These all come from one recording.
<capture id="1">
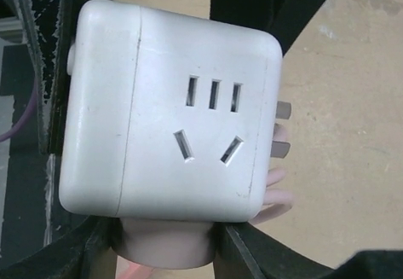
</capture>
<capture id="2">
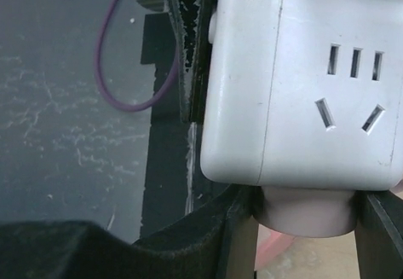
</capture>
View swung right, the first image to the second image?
No
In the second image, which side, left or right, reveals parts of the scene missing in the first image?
Left
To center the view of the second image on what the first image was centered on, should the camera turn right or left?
Right
